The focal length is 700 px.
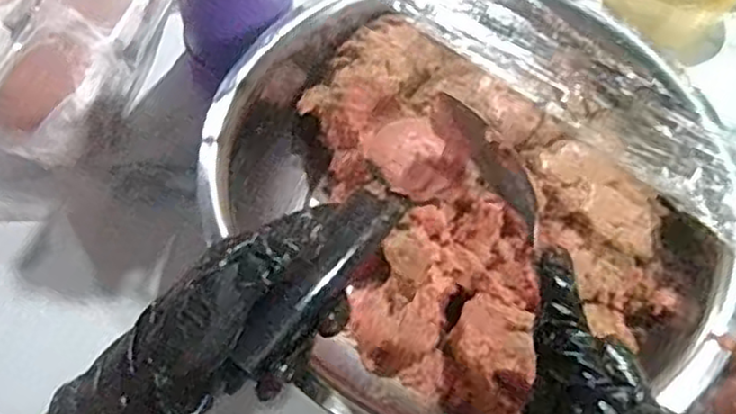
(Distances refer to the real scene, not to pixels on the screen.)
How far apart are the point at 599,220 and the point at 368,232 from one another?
18.5cm

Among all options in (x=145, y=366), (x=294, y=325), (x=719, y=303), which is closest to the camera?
(x=145, y=366)

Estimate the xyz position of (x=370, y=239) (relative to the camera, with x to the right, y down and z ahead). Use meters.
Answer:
(0.000, 0.015, 0.346)

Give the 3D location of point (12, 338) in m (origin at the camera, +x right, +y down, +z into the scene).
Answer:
(-0.263, 0.097, 0.509)

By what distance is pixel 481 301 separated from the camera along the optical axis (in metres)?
0.484

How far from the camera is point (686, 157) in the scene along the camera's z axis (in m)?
0.485

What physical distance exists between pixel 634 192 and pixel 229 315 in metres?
0.306

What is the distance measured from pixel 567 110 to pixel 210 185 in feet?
0.804

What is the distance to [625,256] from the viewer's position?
47.0cm

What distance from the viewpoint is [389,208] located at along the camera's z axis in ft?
1.136

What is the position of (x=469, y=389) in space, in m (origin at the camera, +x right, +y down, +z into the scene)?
(0.065, 0.119, 0.484)

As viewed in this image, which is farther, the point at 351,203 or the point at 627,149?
the point at 627,149

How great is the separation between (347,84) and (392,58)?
0.130ft

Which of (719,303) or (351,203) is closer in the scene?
(351,203)

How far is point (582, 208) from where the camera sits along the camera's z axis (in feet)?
1.521

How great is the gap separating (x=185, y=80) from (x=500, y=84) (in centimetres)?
26.5

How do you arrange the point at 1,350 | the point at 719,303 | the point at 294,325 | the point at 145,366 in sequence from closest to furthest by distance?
the point at 145,366
the point at 294,325
the point at 719,303
the point at 1,350

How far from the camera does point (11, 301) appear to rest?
509 millimetres

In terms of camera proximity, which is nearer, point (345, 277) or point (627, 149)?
point (345, 277)

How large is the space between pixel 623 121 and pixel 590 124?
0.026 m

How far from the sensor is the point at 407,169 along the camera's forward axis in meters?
0.345

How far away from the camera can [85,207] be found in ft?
1.764

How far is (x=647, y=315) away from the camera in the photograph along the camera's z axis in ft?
1.588
